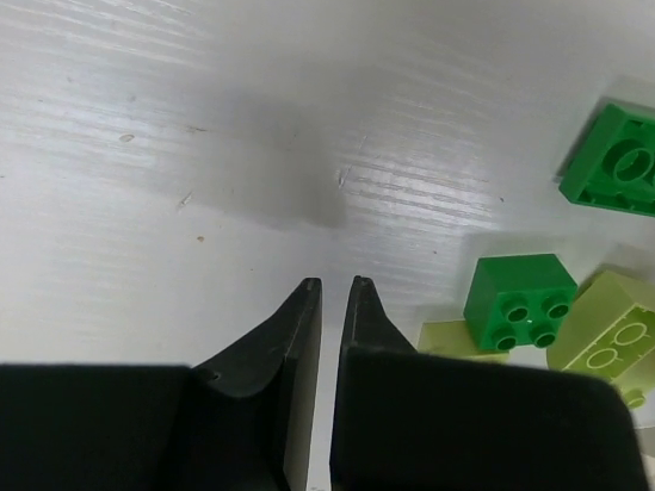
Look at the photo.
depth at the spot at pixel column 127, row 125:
13 cm
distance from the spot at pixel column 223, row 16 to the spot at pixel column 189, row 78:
2 cm
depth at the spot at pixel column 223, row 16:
12 cm
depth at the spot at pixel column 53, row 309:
17 cm
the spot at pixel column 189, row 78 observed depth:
13 cm
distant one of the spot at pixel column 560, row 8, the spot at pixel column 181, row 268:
The spot at pixel column 181, row 268
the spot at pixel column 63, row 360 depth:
19 cm
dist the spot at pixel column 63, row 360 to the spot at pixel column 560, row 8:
21 cm
